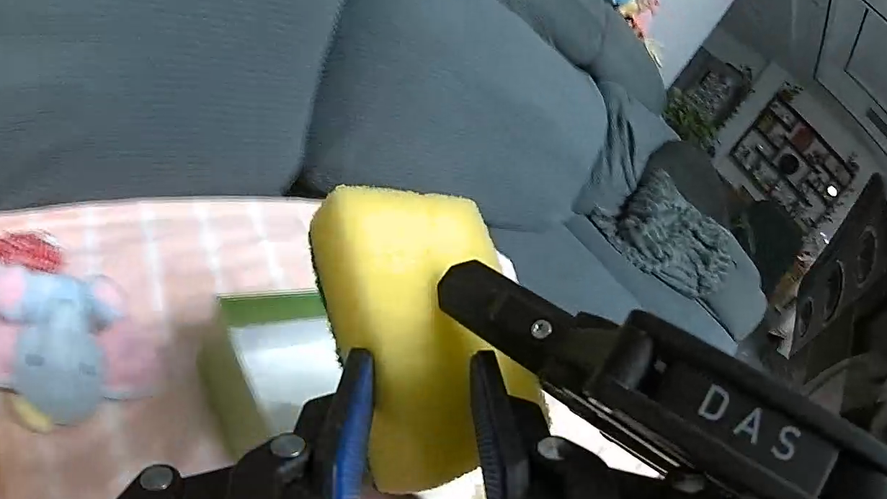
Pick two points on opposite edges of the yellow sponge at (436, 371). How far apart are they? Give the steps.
Physical size ≈ 8.5 cm
Edges: (386, 188), (464, 474)
Apparent size = √((464 - 386)² + (474 - 188)²) = 296 px
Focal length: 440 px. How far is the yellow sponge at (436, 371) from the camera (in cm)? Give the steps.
Depth = focal length × physical size / apparent size = 440 × 8.5 / 296 = 12.6 cm
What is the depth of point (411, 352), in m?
0.11
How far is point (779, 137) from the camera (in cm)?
331.1
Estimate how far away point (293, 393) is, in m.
0.30
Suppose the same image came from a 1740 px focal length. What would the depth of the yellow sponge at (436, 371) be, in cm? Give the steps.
Depth = focal length × physical size / apparent size = 1740 × 8.5 / 296 = 50.0 cm
